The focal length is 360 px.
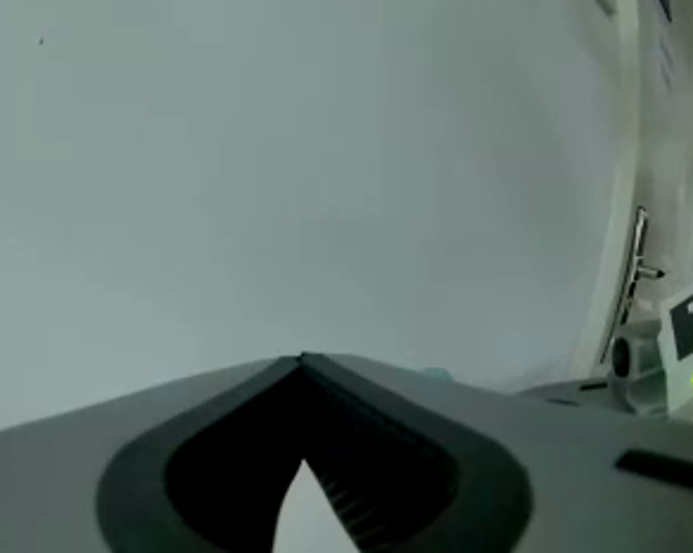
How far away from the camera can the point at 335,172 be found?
0.766ft

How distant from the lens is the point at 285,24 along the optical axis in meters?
0.181

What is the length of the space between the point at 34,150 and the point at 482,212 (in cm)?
35.4

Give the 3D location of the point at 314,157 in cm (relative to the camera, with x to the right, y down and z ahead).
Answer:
(-2.0, -7.6, 22.1)

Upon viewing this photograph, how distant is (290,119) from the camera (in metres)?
0.204

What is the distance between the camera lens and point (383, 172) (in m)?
0.256

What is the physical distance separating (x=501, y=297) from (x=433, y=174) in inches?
7.38

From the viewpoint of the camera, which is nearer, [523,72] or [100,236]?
[100,236]

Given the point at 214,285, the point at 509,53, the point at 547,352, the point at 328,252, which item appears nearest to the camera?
the point at 214,285

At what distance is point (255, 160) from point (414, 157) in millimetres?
131

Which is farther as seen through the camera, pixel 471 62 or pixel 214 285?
pixel 471 62

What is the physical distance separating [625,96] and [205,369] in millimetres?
754

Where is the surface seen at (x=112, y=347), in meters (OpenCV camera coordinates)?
(-0.133, 0.048, 0.188)

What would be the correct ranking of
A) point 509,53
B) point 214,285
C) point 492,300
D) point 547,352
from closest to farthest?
point 214,285 → point 509,53 → point 492,300 → point 547,352

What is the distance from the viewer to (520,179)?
364mm

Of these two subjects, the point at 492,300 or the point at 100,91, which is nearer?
the point at 100,91

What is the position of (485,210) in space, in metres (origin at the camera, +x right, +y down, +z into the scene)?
(0.136, -0.060, 0.339)

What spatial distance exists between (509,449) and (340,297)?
212mm

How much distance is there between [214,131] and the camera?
0.594 feet

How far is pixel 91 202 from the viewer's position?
0.517 feet

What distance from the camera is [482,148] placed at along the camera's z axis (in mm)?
314

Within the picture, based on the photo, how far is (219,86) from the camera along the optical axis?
0.569 feet

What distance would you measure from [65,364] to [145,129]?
14.4 cm
